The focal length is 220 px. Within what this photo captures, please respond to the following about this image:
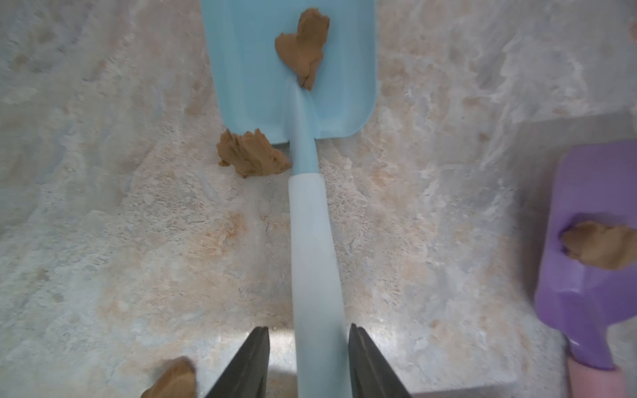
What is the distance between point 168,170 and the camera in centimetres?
11.1

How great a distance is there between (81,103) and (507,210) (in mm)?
219

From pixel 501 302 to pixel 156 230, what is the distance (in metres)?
0.182

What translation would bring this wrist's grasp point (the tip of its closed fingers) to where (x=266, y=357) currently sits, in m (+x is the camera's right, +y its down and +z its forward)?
(-0.020, 0.014, 0.008)

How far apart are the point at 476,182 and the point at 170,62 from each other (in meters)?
0.162

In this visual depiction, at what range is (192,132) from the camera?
0.362 feet

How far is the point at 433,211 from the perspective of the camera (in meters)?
0.114

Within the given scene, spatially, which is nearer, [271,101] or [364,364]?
[364,364]

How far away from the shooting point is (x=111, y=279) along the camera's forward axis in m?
0.115

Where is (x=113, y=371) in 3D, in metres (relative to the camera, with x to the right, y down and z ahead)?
(-0.104, 0.080, 0.118)

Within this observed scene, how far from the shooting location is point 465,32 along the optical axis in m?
0.109

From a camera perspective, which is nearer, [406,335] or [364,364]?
[364,364]

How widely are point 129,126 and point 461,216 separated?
172mm

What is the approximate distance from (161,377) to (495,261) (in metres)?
0.184

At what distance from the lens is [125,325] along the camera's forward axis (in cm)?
11.6

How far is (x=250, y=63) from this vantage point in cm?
10.8

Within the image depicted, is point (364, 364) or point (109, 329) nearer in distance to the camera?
point (364, 364)

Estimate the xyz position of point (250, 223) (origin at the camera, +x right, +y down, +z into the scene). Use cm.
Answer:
(-3.0, 0.7, 11.3)

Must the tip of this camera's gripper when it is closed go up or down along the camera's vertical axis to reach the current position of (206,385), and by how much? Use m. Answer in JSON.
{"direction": "down", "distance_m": 0.036}

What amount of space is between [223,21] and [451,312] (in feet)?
0.583

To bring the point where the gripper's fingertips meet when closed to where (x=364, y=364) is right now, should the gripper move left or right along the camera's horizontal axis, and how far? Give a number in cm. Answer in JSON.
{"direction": "right", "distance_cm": 1.7}

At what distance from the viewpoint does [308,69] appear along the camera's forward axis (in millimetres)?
105

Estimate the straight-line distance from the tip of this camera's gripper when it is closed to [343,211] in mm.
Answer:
55

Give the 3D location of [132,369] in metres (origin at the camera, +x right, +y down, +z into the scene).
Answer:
(-0.094, 0.079, 0.117)

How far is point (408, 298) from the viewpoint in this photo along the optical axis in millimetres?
116
